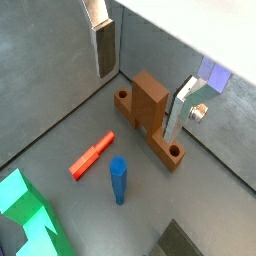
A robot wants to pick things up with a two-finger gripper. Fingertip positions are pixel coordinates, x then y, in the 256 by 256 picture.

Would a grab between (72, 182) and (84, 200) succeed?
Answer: No

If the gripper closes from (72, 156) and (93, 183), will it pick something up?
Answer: Yes

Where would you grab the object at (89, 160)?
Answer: [[92, 136], [111, 161]]

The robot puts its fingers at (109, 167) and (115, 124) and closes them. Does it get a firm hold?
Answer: No

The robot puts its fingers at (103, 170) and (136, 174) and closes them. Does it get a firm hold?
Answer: Yes

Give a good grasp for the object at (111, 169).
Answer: [[104, 180], [133, 177]]

